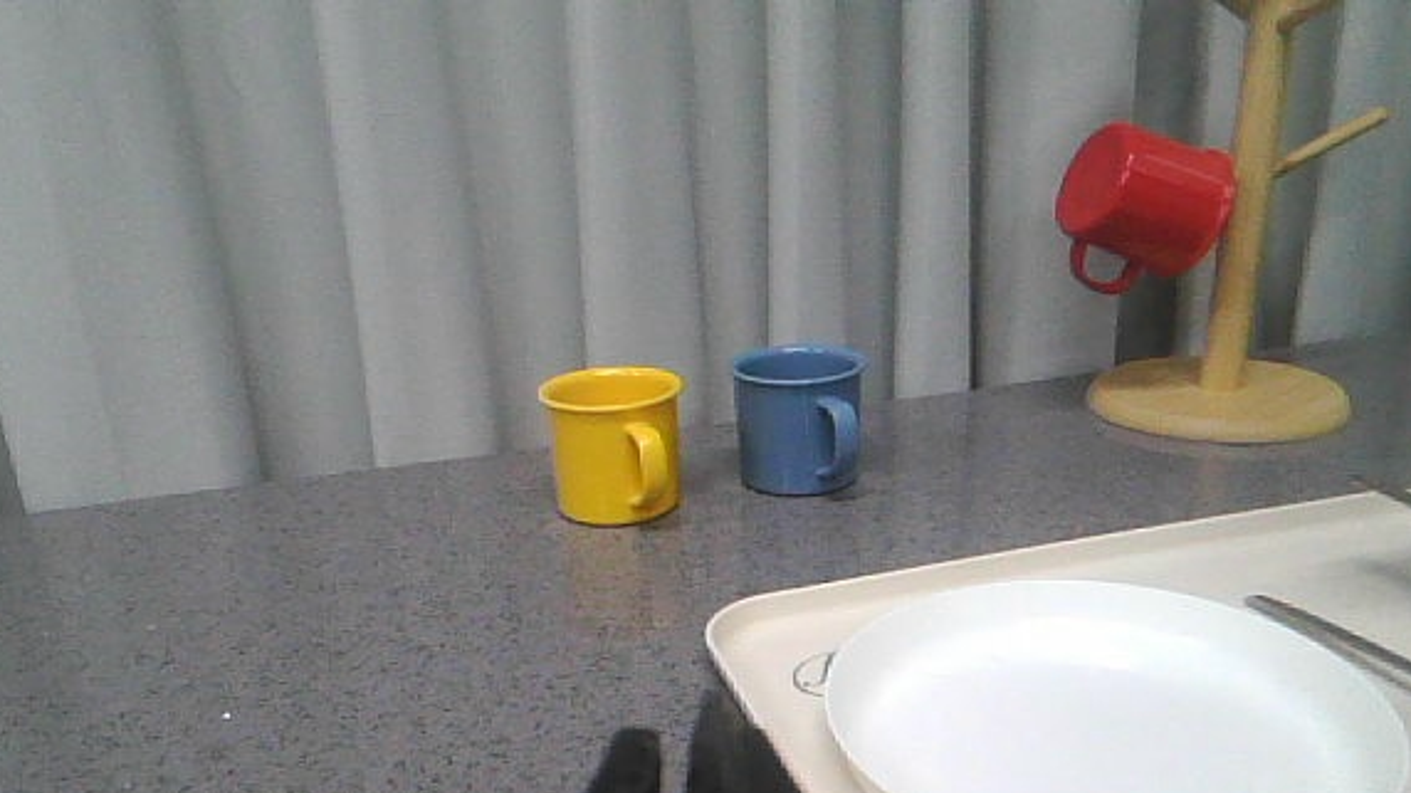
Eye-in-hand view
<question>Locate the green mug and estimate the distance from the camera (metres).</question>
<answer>I can't find the green mug in this picture.</answer>
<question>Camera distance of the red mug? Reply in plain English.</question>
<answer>The red mug is at a depth of 0.673 meters.</answer>
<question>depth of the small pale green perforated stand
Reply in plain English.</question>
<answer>I don't see a small pale green perforated stand.</answer>
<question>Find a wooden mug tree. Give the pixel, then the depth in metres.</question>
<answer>(1229, 322), 0.744 meters</answer>
